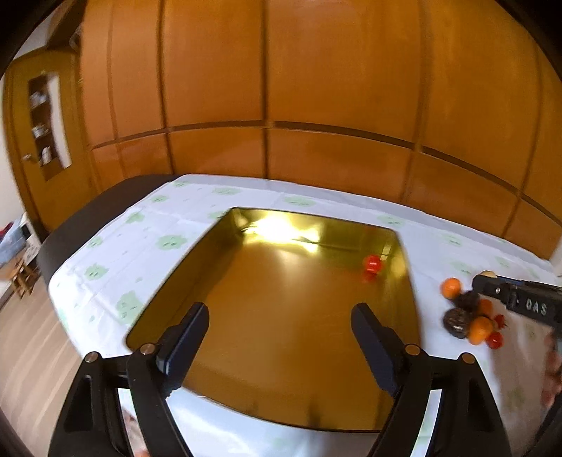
(1) If I'm looking through this camera, how far away is pixel (438, 278)?
Solution: Pixel (438, 278) sits about 29.2 cm away.
(2) Need the closer of pixel (247, 256) and pixel (292, 149) to the camera.
Solution: Pixel (247, 256) is nearer the lens.
(3) Let me know whether pixel (296, 295) is farther from the camera than 60 cm.
Solution: no
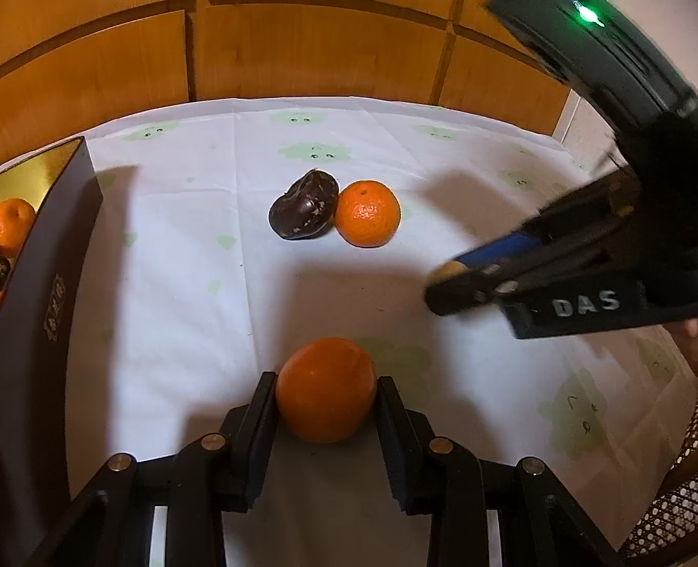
(4) If I'm looking through this camera, how far away is pixel (102, 276)?
Solution: Pixel (102, 276) sits about 13.8 cm away.
(5) Need the closer of pixel (457, 156) and pixel (152, 234) to the camera.
Solution: Pixel (152, 234) is nearer the lens.
(6) Let me know whether pixel (423, 331) is farther from the camera than 10 cm.
Solution: yes
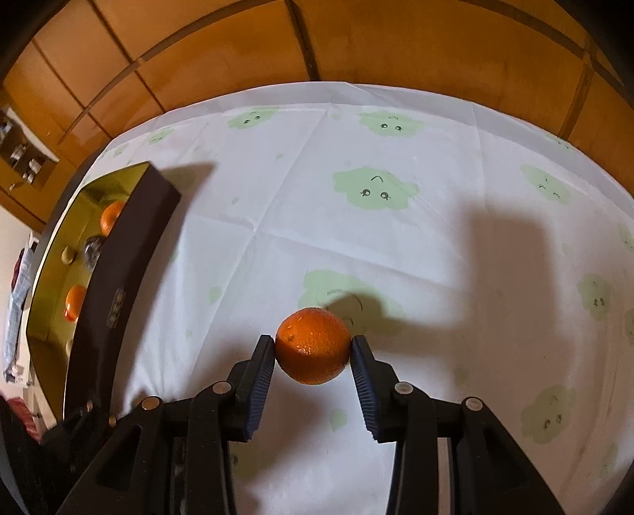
(7) If I'm looking through this camera, how far away is pixel (162, 279)?
Solution: Pixel (162, 279) sits about 18.6 cm away.
(8) Need the closer of pixel (289, 104) and pixel (234, 311) to the camera.
Solution: Pixel (234, 311) is nearer the lens.
(9) Let me know whether pixel (158, 353) is farther from the camera than 7 cm.
Solution: yes
